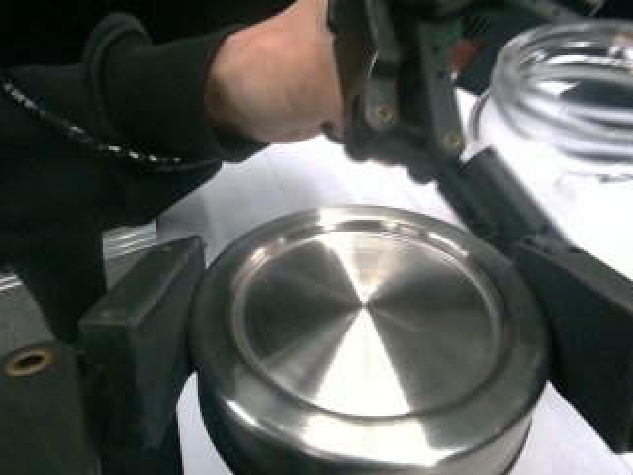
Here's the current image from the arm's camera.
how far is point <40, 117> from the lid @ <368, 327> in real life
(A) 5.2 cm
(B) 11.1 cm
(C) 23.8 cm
(C)
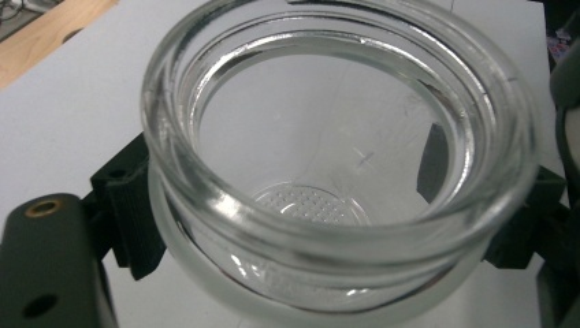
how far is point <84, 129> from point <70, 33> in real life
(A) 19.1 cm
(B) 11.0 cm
(A)
